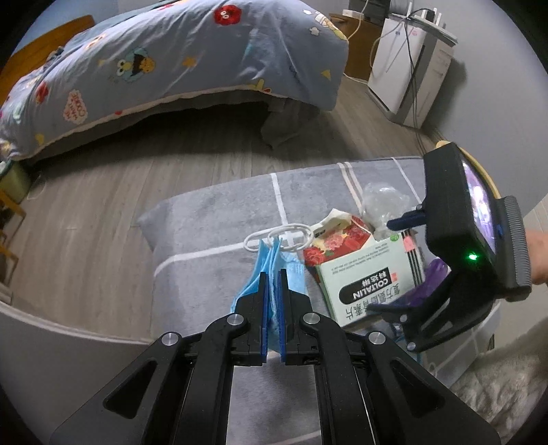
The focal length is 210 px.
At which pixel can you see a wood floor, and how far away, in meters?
x=103, y=192, 0.56 m
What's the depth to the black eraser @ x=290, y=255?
Not in the image.
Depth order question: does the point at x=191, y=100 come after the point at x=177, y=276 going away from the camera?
Yes.
